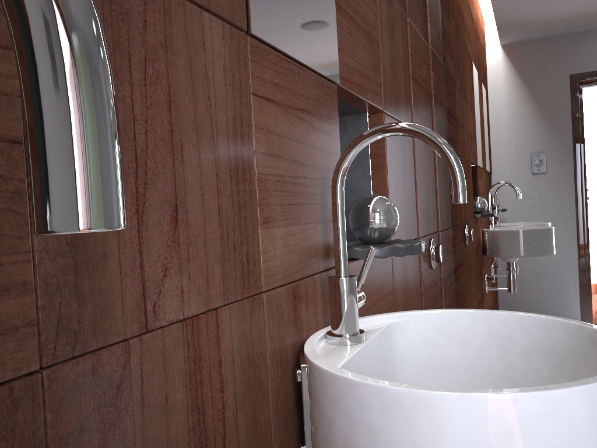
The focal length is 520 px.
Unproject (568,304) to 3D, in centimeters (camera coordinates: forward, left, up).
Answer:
(190, -99, -30)

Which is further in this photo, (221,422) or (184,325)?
(221,422)

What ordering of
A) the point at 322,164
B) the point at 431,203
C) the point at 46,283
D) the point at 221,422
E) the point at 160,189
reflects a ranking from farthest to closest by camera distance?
the point at 431,203 > the point at 322,164 > the point at 221,422 > the point at 160,189 > the point at 46,283

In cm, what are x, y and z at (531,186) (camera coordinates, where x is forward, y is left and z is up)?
(193, -87, 14)

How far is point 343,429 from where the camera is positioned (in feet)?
1.89

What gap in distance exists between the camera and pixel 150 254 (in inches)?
17.9

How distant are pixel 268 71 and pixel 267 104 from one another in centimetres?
5

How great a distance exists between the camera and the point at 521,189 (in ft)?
6.38

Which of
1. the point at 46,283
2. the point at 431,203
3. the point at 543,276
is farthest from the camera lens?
the point at 543,276

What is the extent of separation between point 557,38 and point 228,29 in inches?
66.7

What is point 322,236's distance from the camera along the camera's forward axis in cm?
82

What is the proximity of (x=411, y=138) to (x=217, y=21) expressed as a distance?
986 millimetres

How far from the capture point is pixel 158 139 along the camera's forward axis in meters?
0.47

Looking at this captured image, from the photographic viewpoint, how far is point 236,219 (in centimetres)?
59

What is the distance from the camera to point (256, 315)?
0.62m

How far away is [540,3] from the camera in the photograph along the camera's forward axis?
189cm

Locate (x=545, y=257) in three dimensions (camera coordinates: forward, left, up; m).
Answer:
(1.92, -0.92, -0.12)

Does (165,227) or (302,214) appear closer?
(165,227)

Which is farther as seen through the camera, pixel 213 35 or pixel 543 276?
pixel 543 276

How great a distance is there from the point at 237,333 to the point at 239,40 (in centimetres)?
34

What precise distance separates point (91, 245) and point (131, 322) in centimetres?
8

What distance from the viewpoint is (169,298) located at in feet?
1.56

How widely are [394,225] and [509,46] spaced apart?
128 cm
